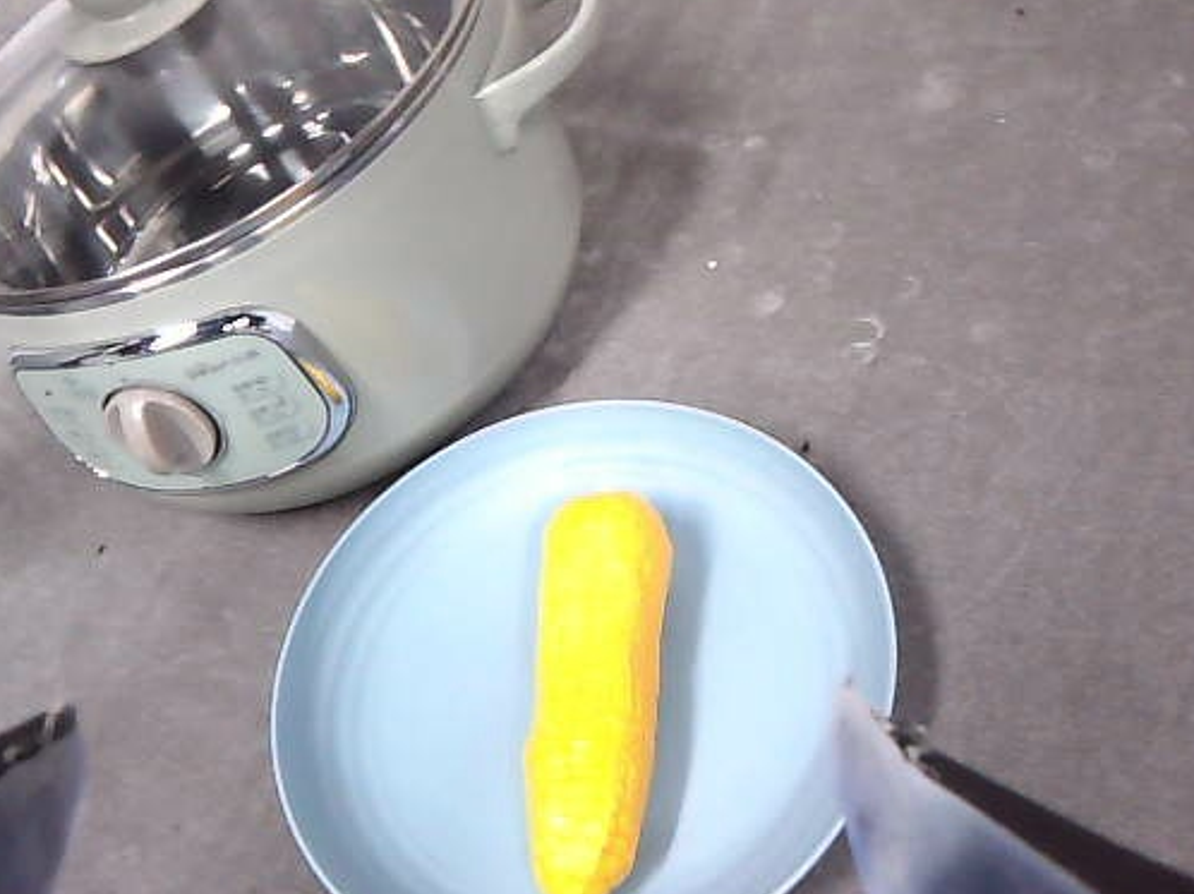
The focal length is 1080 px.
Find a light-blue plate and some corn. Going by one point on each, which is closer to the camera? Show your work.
Light-blue plate: pixel (403, 696), depth: about 37.3 cm
Corn: pixel (588, 751), depth: about 30.6 cm
Depths: 30.6 < 37.3
Answer: corn
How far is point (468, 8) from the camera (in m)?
0.356
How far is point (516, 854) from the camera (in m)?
0.328
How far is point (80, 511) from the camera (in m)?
0.498
